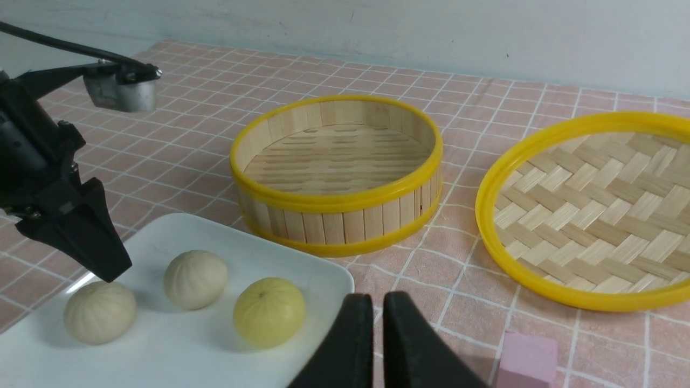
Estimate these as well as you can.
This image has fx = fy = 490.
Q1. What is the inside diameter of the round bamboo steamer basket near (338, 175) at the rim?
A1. 21.8 cm

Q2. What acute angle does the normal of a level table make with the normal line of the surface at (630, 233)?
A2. 19 degrees

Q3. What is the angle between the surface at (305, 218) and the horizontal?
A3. 89 degrees

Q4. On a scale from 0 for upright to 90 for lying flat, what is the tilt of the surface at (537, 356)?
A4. 89 degrees

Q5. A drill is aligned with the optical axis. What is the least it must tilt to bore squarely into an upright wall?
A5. 35 degrees

